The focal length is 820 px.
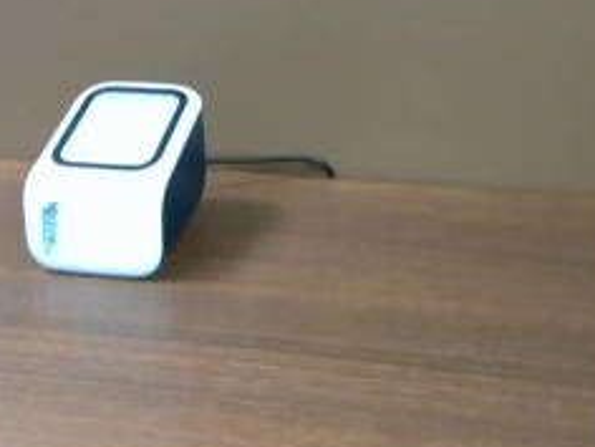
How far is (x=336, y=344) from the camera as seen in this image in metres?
0.441

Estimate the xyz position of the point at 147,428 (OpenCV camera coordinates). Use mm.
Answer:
(-69, 95, 391)

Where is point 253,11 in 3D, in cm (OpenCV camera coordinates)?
(-3.0, -15.4, 59.6)

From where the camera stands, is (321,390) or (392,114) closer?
(321,390)

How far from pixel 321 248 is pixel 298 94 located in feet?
0.461

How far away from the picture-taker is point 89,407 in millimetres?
407

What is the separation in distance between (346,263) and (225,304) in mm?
84

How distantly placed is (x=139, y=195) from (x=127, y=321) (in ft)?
0.244

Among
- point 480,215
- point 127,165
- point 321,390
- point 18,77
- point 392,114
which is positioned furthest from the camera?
point 18,77

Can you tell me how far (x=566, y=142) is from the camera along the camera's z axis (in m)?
0.589

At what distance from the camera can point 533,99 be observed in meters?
0.579

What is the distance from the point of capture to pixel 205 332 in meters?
0.460

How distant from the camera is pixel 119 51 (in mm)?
635

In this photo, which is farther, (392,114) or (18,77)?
(18,77)

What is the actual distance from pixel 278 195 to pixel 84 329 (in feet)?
0.642

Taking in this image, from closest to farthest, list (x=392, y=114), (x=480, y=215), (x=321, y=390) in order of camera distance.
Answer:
(x=321, y=390)
(x=480, y=215)
(x=392, y=114)

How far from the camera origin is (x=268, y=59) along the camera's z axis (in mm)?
610

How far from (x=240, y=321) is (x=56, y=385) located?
10.2cm

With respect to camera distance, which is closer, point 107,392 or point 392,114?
point 107,392

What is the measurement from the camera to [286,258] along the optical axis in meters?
0.529

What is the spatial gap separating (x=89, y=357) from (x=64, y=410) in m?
0.042

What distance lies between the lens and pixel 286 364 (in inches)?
16.82

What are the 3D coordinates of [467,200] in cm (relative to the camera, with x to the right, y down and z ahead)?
(12.6, -1.7, 59.1)
